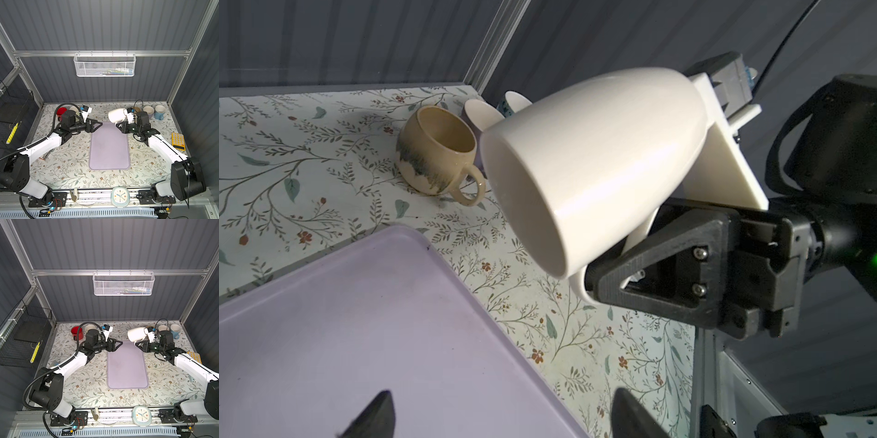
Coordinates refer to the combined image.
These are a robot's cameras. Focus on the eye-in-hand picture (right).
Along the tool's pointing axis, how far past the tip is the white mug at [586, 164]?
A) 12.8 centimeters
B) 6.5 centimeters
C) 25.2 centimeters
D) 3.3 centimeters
B
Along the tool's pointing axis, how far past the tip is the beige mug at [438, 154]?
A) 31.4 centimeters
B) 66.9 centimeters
A
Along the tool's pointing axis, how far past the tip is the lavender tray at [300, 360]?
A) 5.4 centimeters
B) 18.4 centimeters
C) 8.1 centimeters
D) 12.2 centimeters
D
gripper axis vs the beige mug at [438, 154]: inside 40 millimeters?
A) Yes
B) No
B
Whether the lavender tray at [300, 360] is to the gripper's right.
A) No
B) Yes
A
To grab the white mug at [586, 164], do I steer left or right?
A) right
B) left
A
